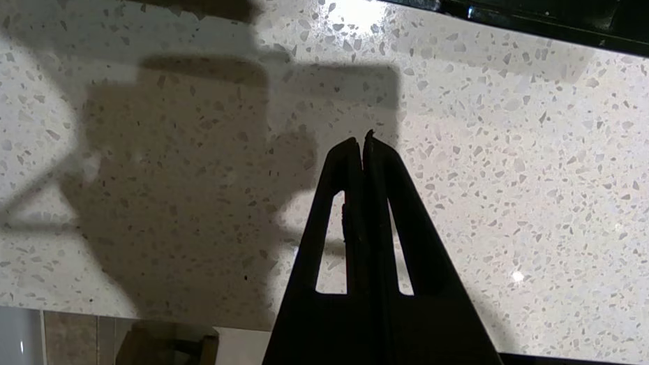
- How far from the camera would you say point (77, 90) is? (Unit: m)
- 0.181 m, roughly.
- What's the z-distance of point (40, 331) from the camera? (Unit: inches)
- Point (40, 331) sits about 20.4 in away.
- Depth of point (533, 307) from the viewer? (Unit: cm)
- Point (533, 307) sits about 24.5 cm away.
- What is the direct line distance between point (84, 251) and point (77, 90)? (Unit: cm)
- Somewhere around 7.7 cm.
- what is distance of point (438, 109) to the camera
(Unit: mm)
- Approximately 196 mm.
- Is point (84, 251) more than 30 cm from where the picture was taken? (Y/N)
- N
